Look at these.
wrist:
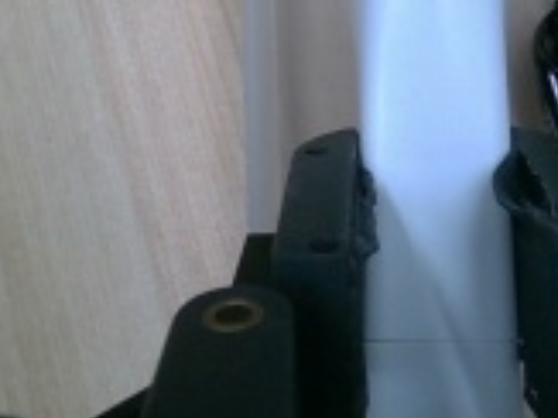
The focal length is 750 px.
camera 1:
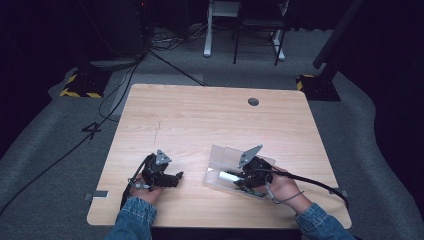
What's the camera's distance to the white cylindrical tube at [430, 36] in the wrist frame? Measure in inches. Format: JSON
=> {"answer_in": 3.6}
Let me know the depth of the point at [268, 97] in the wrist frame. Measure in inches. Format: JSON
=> {"answer_in": 5.5}
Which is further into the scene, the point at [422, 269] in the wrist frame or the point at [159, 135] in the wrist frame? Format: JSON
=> {"answer": "point at [159, 135] in the wrist frame"}
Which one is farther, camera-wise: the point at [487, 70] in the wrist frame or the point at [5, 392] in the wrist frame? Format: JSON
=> {"answer": "point at [5, 392] in the wrist frame"}
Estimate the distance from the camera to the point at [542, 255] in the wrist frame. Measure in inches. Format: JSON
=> {"answer_in": 3.2}
